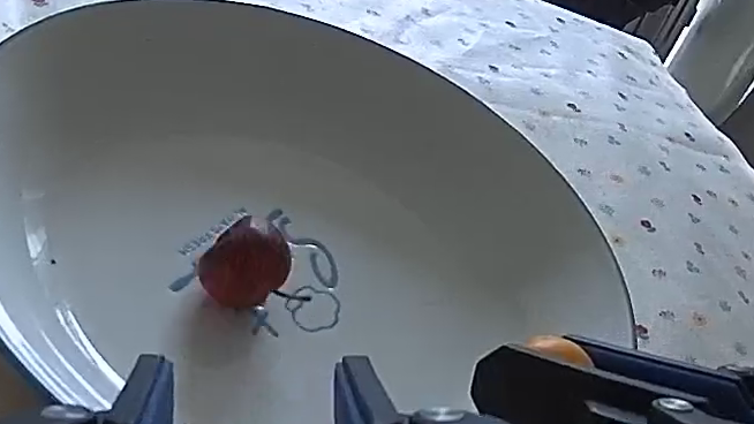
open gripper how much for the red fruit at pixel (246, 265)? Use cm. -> 2.7 cm
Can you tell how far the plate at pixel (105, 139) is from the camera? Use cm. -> 26.6 cm
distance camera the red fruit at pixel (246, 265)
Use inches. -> 9.2 in
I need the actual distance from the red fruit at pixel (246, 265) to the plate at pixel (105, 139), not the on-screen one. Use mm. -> 65 mm
